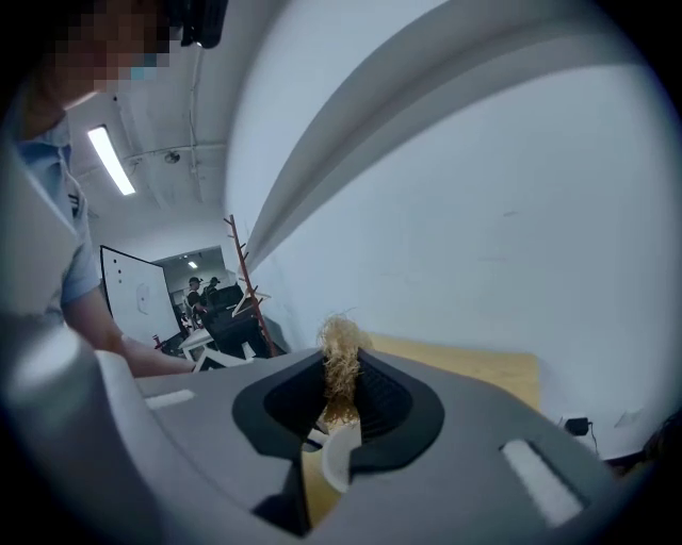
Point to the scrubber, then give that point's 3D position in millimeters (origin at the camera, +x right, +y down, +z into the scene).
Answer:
(341,359), at (-1, 54, 88)

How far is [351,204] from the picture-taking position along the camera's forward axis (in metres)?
0.56

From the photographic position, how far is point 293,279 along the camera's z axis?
1.09 m

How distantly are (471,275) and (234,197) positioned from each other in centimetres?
190.1

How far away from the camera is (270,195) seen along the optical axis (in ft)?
2.30

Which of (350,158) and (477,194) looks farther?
(350,158)

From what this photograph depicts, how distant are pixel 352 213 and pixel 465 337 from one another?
53.9 centimetres

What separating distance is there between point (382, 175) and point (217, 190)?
3.41 meters

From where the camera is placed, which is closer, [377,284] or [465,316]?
[465,316]

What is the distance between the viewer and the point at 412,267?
0.45 metres

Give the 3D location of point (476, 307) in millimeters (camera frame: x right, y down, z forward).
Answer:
(341, 96, 334)

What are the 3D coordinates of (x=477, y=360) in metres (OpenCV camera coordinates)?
(0.339, 0.228, 0.299)

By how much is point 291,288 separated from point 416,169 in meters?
1.08

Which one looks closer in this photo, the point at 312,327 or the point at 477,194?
the point at 477,194

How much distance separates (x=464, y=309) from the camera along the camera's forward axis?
0.36 metres

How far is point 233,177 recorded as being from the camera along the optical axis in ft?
4.21

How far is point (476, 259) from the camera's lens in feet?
1.04

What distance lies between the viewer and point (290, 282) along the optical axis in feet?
3.77
